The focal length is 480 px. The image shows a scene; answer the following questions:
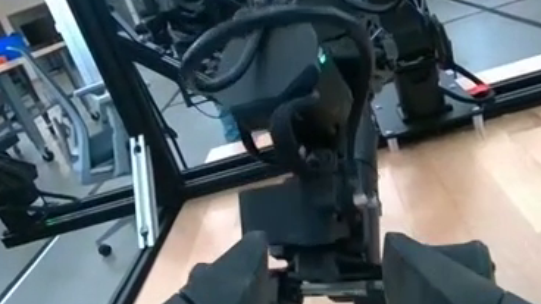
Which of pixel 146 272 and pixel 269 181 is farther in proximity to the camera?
pixel 269 181

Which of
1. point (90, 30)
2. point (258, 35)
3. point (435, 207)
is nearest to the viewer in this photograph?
point (258, 35)

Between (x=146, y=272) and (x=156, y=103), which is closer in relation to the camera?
(x=146, y=272)

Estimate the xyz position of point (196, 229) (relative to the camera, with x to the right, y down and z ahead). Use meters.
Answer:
(-0.089, 0.095, 0.579)

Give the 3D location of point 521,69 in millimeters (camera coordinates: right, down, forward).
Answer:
(362, -119, 682)

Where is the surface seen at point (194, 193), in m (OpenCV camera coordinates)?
(-0.104, 0.058, 0.667)

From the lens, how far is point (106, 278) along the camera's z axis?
226.8cm

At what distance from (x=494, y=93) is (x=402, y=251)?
1.866 feet

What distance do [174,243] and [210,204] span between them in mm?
85

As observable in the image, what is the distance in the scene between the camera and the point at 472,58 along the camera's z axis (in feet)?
10.896

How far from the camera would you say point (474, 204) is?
1.430ft

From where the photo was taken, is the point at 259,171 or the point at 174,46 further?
the point at 174,46

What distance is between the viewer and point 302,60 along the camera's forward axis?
0.223 meters

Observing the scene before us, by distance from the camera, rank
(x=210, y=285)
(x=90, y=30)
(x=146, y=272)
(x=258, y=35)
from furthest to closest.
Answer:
1. (x=90, y=30)
2. (x=146, y=272)
3. (x=258, y=35)
4. (x=210, y=285)

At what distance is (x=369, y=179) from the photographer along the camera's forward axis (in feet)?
0.852

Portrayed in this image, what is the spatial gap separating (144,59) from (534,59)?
1.825ft

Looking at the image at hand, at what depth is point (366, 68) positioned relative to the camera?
0.806ft

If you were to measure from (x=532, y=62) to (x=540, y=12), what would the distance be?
3.679 m

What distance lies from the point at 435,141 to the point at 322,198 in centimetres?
39.3

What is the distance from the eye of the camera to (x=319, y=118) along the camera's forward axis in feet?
0.747

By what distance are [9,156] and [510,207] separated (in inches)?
26.59

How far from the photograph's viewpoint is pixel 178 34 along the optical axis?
2.056m

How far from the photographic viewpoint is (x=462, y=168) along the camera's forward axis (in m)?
0.504
